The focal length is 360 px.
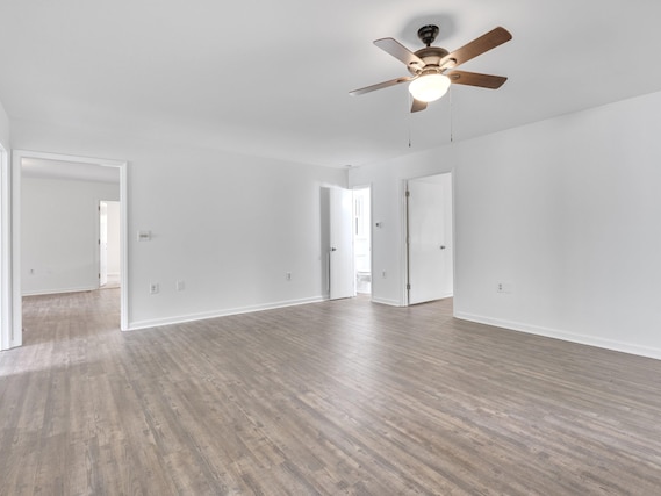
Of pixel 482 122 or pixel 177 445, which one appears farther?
pixel 482 122

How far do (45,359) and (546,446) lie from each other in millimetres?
4143

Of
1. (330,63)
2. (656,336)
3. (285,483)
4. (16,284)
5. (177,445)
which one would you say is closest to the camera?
(285,483)

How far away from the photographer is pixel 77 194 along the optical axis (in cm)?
800

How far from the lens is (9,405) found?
2.50 meters

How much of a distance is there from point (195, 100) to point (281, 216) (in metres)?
2.69

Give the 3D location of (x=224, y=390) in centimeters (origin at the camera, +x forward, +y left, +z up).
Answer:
(267, 78, -106)

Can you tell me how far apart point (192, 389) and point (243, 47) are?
2.46 m

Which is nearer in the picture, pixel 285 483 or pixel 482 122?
pixel 285 483

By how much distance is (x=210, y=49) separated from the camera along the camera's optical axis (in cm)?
243

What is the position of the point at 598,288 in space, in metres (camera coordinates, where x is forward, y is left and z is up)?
(3.53, -2.70, -0.41)

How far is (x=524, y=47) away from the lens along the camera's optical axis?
2.36 metres

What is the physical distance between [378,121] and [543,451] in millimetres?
3256

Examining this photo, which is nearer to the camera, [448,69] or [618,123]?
[448,69]

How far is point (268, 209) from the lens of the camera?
5.69 meters

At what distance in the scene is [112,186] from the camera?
8388mm

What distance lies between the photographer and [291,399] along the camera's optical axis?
251 cm

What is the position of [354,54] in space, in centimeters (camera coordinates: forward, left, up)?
(247, -17, 134)

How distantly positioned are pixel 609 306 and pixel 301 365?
10.0ft

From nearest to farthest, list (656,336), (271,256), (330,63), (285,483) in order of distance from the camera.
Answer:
1. (285,483)
2. (330,63)
3. (656,336)
4. (271,256)

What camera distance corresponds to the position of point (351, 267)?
22.1ft

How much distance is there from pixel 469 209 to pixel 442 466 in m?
3.59

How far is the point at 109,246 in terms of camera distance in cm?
1064
